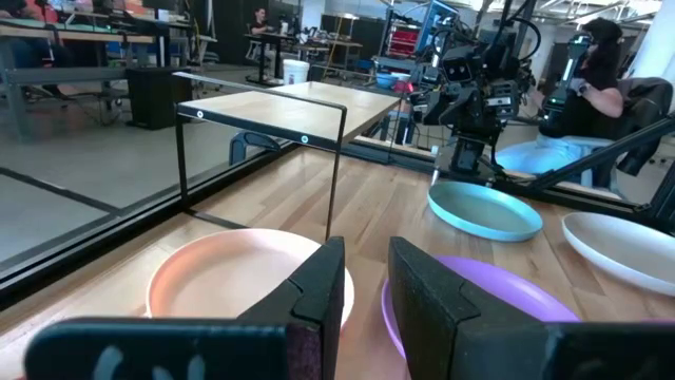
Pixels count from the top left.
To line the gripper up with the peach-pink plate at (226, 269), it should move 13.4 centimetres left and 14.9 centimetres down.
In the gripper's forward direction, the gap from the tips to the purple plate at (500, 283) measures 23.3 centimetres.
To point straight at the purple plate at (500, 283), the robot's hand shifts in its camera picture down.
